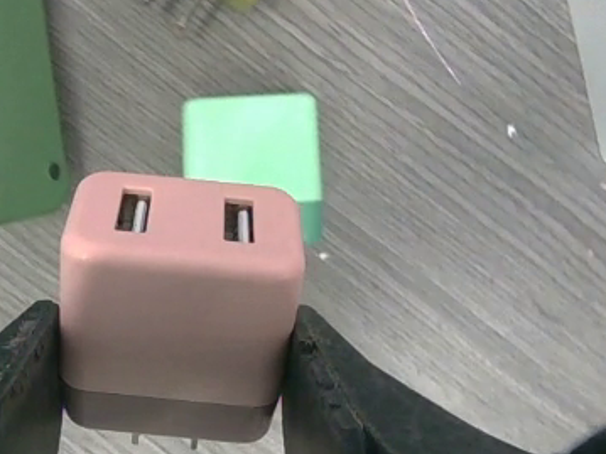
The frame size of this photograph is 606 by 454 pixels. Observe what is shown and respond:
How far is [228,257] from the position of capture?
0.375 feet

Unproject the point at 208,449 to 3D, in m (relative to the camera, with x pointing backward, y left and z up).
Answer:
(-0.251, 0.033, -0.078)

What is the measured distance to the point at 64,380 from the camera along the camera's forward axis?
12.6 cm

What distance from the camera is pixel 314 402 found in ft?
0.344

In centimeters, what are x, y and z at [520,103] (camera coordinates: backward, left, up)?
(-25.4, -6.9, 4.0)

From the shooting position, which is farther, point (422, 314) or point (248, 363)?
point (422, 314)

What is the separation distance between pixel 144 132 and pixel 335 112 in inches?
2.48

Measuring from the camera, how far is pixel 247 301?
117mm

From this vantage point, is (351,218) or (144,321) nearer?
(144,321)

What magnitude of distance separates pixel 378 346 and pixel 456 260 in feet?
0.127

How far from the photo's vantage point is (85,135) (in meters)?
0.234

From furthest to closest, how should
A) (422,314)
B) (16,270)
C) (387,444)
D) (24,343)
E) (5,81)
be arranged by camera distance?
(422,314), (16,270), (5,81), (24,343), (387,444)

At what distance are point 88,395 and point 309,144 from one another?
0.376 ft

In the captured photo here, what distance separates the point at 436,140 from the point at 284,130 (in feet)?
0.194

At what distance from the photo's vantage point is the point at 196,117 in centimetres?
21.5

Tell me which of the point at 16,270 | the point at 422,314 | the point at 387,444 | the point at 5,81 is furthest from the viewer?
the point at 422,314

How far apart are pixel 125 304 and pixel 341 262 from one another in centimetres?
14.1

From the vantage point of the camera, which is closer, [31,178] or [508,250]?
[31,178]

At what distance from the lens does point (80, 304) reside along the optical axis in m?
0.114

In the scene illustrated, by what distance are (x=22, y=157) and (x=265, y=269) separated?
0.389 feet

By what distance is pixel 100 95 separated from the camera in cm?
23.4

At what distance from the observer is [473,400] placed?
26.1cm

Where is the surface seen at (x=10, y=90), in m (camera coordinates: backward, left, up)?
(-0.200, 0.084, 0.040)
